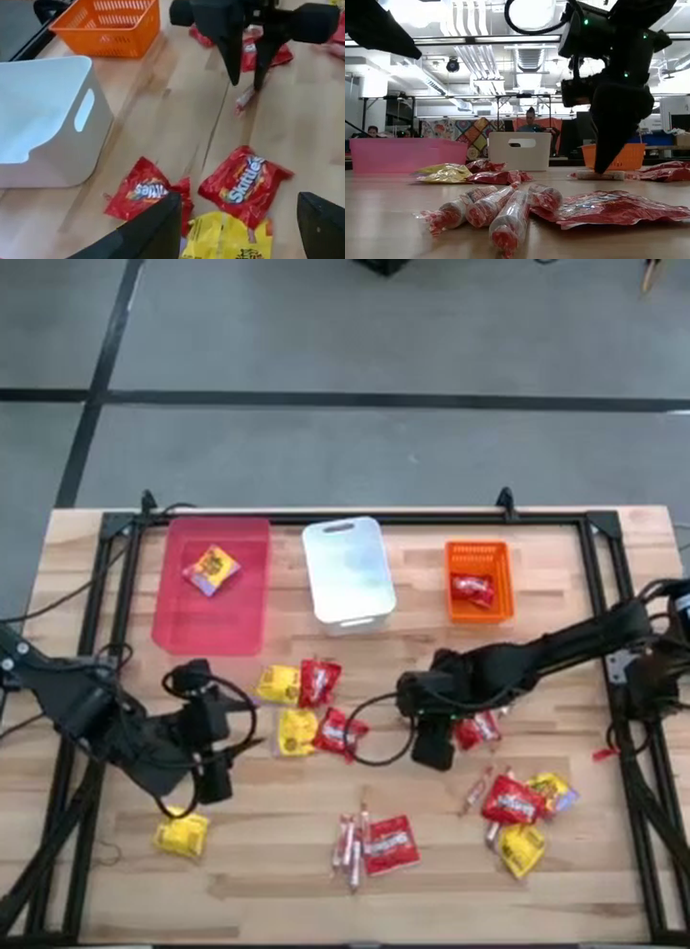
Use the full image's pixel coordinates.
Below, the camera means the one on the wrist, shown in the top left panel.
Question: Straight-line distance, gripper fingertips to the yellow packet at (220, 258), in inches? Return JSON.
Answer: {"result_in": 6.4}

